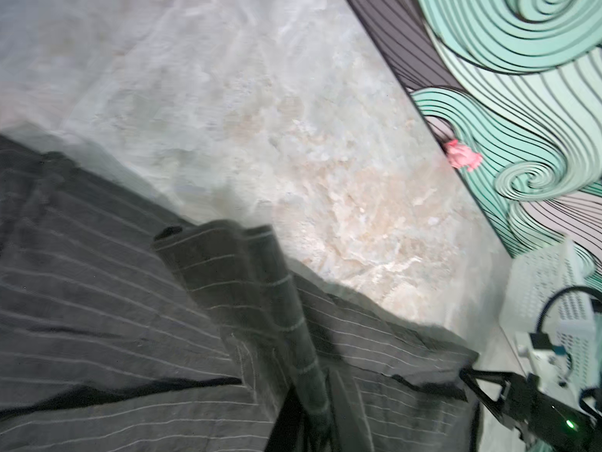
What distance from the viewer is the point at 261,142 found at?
0.859 feet

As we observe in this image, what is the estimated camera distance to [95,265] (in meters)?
0.185

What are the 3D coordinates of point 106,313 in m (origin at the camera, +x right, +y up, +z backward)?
(-0.133, -0.056, -0.186)

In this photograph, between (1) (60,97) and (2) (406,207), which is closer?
(1) (60,97)

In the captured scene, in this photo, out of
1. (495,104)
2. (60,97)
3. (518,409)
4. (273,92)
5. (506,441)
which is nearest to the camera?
(60,97)

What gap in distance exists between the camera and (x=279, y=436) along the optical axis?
63 mm

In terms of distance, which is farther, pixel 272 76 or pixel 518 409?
pixel 518 409

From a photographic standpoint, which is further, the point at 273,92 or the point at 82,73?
the point at 273,92

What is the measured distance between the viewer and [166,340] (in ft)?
0.667

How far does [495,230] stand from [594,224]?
0.172m

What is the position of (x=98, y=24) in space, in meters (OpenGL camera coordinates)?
(-0.146, 0.137, -0.199)

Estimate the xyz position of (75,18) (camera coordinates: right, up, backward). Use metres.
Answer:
(-0.156, 0.135, -0.192)

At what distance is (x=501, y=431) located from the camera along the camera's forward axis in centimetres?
49.8

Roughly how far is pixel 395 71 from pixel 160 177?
402mm

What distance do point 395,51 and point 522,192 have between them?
384 millimetres

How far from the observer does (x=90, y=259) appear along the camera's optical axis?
0.602 feet

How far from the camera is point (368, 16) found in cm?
38.7

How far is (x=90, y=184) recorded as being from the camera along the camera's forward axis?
0.590ft

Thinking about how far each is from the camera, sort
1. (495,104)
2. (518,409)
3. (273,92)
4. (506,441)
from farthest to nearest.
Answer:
(506,441) → (495,104) → (518,409) → (273,92)

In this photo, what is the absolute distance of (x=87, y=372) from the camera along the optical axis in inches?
6.82

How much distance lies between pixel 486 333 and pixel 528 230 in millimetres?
269

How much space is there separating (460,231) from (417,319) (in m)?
0.202

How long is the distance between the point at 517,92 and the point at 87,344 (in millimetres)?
583
